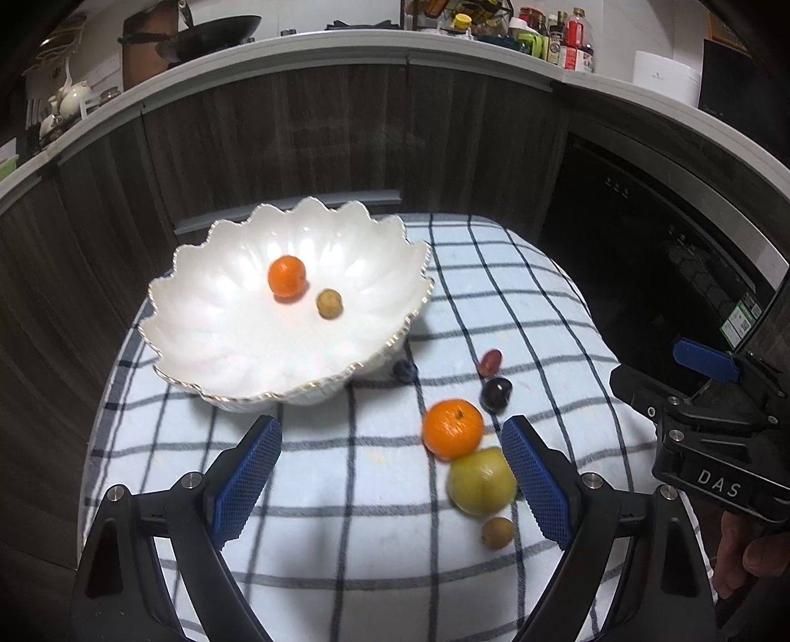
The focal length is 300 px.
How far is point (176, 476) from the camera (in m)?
0.18
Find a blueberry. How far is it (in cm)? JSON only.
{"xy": [405, 371], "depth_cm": 25.2}
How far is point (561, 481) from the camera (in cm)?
6.8
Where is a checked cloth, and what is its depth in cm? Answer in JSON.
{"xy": [345, 494], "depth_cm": 19.2}
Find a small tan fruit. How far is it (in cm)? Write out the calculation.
Position in the image: (329, 302)
Opposite edges: (326, 289), (332, 319)
Apparent size = sqrt((332 - 326)^2 + (319 - 289)^2) = 31 px
True size ≈ 3.0 cm
Depth = focal length * true size / apparent size = 300 * 3.0 / 31 = 29.0 cm
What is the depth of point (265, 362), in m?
0.26
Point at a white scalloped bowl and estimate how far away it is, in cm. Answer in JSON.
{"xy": [237, 345], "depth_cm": 26.9}
